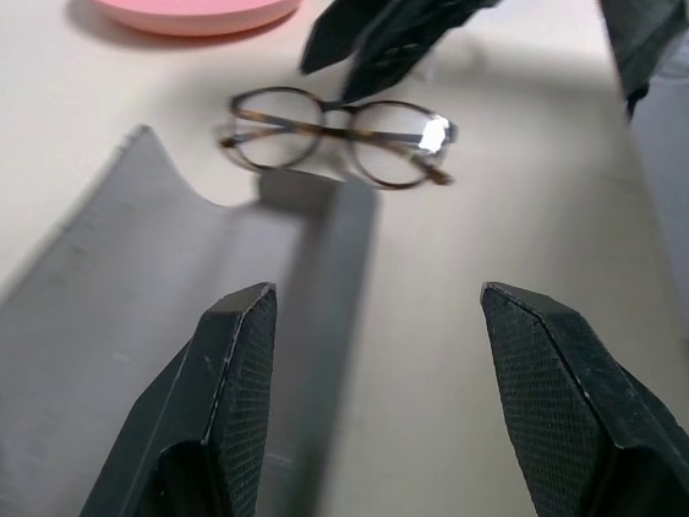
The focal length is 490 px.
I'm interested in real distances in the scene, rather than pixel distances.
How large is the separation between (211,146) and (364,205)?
11.5 centimetres

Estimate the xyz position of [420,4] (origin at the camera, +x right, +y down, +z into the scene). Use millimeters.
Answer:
(34, -114, 217)

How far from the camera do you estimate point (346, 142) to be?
276mm

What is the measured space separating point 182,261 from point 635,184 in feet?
0.78

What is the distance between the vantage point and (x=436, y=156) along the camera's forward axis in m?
0.27

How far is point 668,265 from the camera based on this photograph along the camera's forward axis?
0.23m

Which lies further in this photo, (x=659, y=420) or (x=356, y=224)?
(x=356, y=224)

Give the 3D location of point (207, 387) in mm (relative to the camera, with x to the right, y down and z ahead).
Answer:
(-18, 17, 65)

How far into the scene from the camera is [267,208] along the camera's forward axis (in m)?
0.24

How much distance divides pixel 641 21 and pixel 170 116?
0.94 metres

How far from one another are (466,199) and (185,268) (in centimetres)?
14.1

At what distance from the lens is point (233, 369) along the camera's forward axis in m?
0.07

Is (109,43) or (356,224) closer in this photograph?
(356,224)

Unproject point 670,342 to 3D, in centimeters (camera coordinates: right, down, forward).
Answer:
(13.3, 3.4, 19.8)

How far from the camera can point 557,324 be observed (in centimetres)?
7.6

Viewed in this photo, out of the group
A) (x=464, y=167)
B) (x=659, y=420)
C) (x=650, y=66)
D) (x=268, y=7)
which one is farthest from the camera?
(x=650, y=66)

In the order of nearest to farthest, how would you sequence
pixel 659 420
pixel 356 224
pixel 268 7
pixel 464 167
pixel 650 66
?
pixel 659 420, pixel 356 224, pixel 464 167, pixel 268 7, pixel 650 66

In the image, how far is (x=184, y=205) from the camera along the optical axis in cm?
23.5

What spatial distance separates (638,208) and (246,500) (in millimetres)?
253

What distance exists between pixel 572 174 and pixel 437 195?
8.0 centimetres

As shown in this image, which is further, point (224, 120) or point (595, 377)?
point (224, 120)

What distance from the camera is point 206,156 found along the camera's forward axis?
0.863 feet

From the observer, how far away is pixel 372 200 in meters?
0.21
